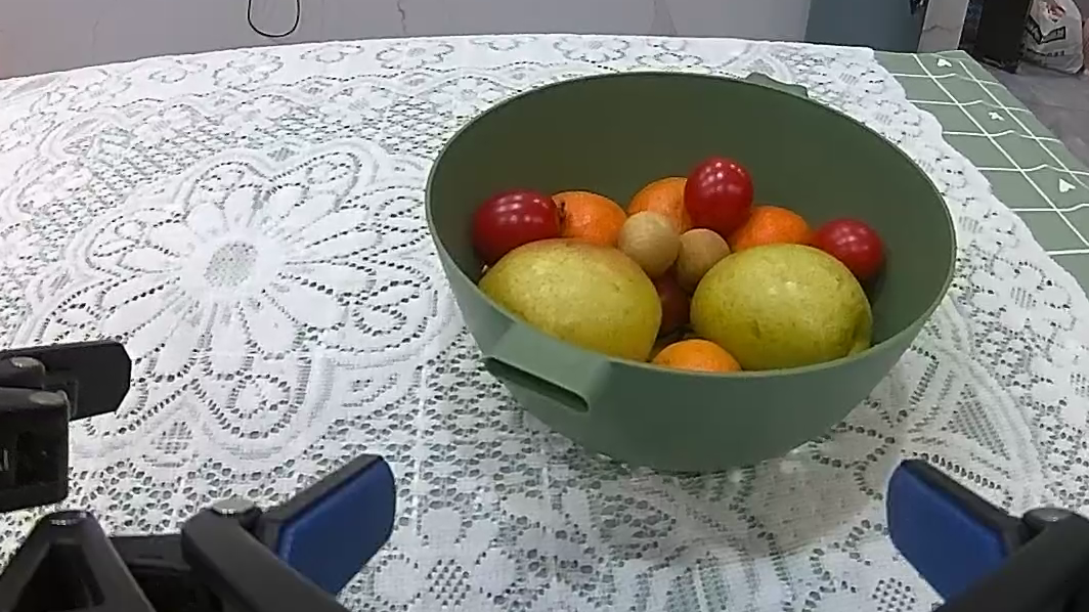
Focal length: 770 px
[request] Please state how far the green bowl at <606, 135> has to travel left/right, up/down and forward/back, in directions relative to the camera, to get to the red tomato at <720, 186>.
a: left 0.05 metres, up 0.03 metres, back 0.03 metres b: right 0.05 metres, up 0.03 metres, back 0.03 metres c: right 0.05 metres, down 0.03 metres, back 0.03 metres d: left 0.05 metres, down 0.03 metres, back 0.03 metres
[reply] c
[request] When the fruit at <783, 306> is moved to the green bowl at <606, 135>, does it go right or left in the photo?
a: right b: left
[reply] b
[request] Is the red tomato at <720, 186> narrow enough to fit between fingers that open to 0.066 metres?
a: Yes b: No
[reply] a
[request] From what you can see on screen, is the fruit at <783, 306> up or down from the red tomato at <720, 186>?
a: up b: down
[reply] b
